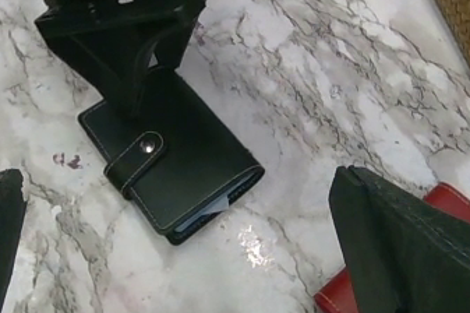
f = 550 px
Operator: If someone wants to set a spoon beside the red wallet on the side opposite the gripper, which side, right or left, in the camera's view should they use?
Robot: Right
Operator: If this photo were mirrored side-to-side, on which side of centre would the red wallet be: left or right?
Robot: Left
